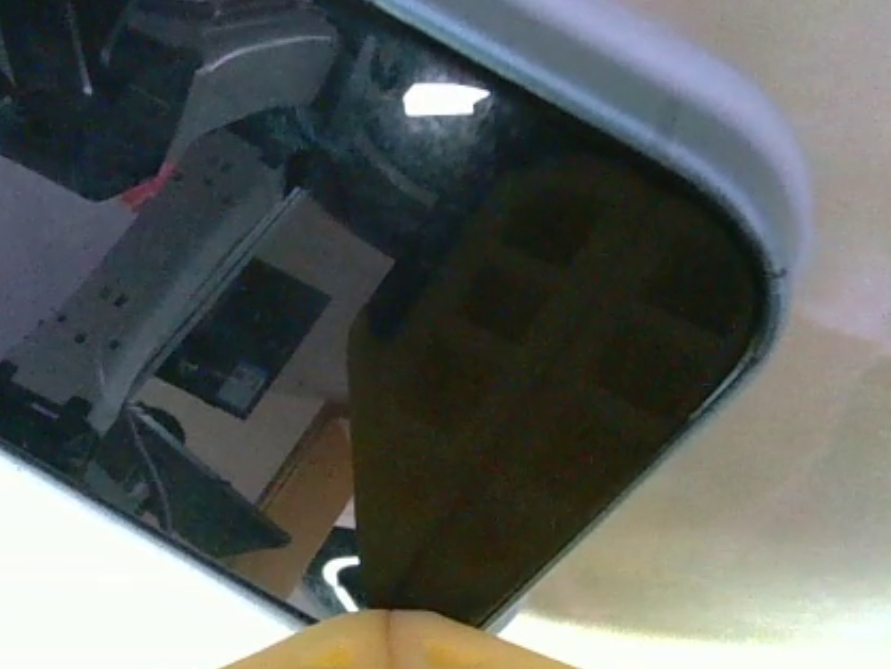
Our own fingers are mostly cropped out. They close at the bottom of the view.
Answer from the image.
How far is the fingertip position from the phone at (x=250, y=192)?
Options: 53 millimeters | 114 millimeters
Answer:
53 millimeters
